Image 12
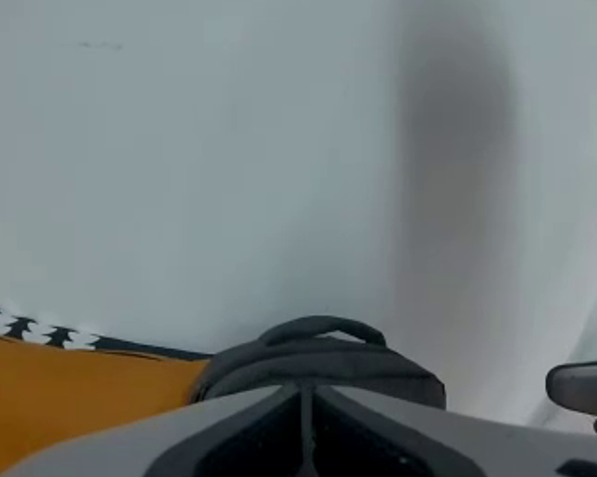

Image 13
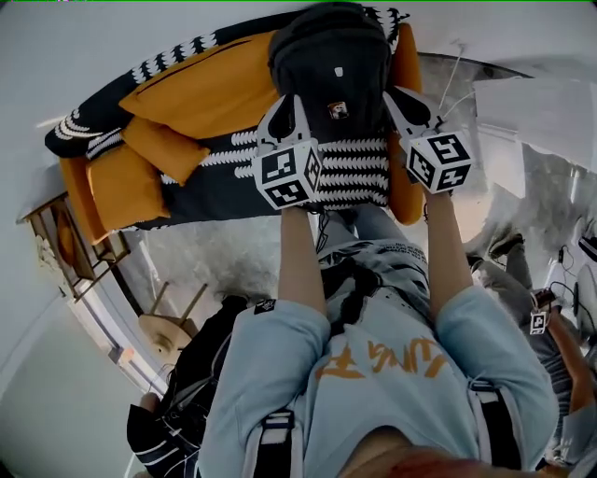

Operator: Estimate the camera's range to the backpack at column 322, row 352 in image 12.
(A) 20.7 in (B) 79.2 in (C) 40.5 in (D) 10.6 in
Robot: D
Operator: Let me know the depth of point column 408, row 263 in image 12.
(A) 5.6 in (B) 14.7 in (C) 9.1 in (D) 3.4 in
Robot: B
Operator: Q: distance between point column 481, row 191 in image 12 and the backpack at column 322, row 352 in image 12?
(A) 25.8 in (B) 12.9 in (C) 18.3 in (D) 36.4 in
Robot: B
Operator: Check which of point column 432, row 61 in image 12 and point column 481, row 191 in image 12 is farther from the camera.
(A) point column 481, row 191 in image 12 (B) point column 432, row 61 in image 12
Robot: A
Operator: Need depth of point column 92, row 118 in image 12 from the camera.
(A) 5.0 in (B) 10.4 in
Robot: B
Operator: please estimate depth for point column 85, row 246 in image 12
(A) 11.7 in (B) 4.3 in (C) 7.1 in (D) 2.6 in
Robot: A
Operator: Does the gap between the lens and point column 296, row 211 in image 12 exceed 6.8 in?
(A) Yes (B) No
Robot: A
